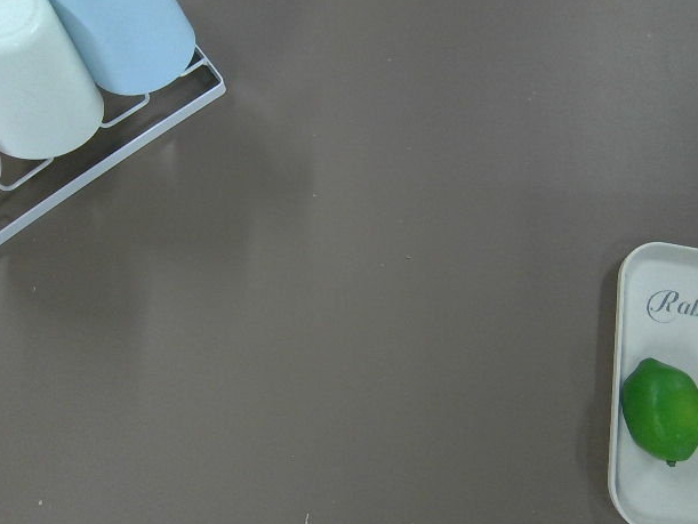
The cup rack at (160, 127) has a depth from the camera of 42.1 centimetres.
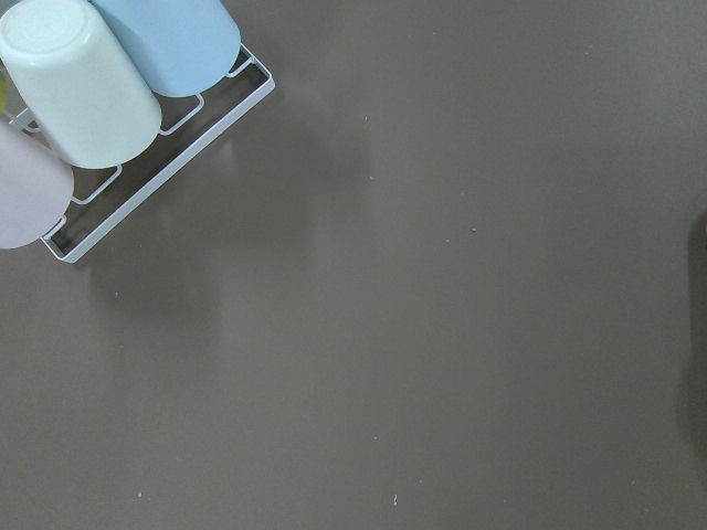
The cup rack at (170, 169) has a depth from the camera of 41.8 centimetres.
